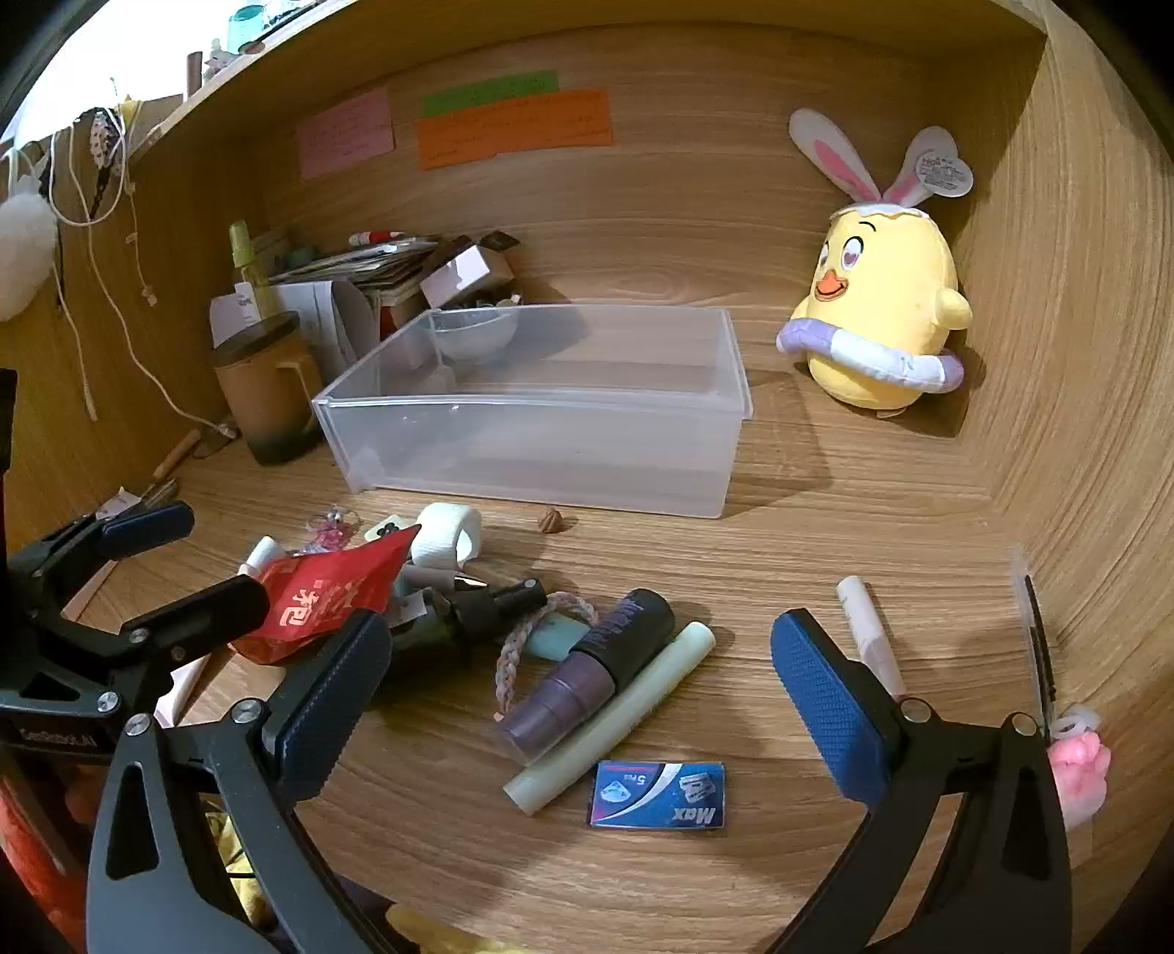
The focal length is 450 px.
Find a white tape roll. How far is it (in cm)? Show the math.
Pixel: (446, 541)
Opposite edges: (443, 569), (451, 503)
Size in the image = √((451 − 443)² + (569 − 503)²) = 66 px
True size ≈ 3.3 cm
Distance = focal length × true size ÷ size in the image = 450 × 3.3 ÷ 66 = 22.5 cm
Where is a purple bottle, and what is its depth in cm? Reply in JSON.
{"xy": [617, 647], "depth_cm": 16.4}
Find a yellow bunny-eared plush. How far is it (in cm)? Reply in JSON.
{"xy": [886, 279], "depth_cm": 24.5}
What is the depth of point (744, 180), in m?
0.34
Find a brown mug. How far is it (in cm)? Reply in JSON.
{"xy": [266, 372], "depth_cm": 29.1}
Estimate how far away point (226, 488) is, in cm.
32.5
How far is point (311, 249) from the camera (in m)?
0.45
